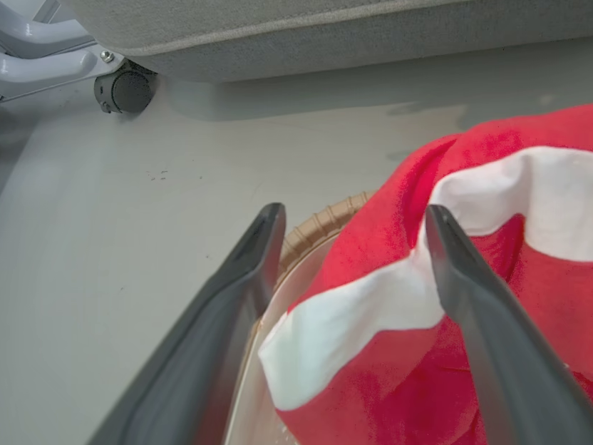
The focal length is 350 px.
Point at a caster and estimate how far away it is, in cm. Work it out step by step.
Position in the image: (125, 92)
Opposite edges: (94, 86), (152, 86)
Span in pixels = 152 - 94 = 58 px
Physical span ≈ 6.9 cm
Depth = focal length * physical span / span in pixels = 350 * 6.9 / 58 = 41.6 cm
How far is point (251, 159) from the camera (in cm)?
38.7
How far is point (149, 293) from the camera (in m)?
0.338
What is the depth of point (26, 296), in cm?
37.0
